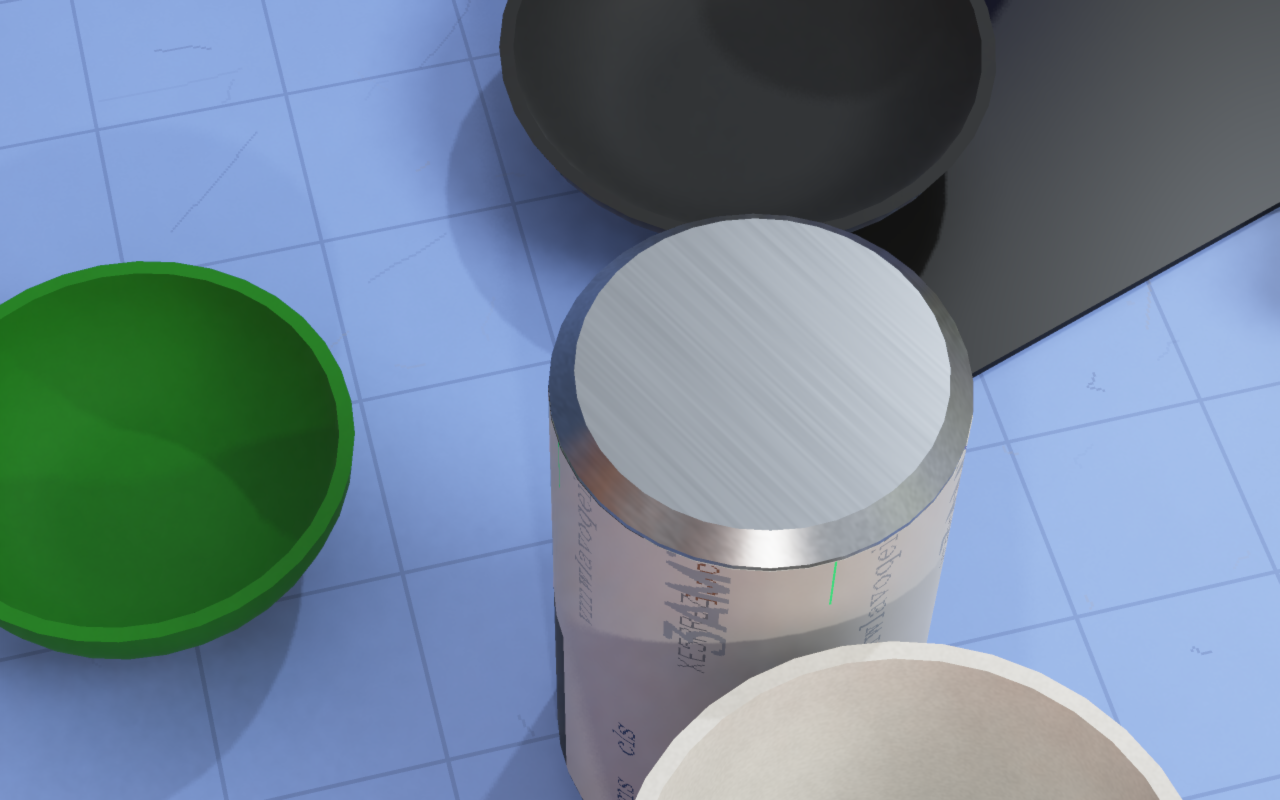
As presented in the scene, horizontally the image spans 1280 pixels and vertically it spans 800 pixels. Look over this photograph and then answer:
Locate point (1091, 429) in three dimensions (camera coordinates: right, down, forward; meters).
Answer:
(0.092, 0.006, 0.566)

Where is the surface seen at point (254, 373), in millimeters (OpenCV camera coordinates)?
(-77, -5, 554)

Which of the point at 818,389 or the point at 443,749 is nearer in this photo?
the point at 818,389

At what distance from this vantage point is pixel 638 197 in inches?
23.02

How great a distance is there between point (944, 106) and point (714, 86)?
0.051 m

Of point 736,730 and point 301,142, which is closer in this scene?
point 736,730

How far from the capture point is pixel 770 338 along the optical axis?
429 mm

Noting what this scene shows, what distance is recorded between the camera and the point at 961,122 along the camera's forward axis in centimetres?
57.9

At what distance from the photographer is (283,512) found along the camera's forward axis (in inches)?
21.45

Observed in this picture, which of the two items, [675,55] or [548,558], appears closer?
[548,558]

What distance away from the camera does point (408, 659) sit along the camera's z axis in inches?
21.06

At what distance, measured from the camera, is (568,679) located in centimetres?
48.4

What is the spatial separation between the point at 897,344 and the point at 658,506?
0.047m

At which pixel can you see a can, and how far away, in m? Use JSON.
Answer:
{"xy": [740, 473], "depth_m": 0.415}

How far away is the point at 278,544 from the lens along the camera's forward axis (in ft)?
1.772

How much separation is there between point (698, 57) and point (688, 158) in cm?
2.9

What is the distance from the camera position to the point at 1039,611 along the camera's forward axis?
0.542 meters

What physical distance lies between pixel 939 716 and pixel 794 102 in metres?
0.206
